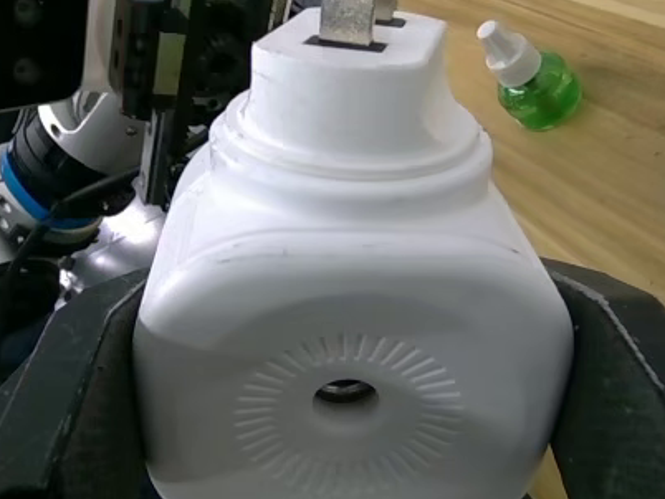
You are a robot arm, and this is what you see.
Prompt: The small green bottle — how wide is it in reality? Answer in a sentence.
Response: I'd say 0.038 m.

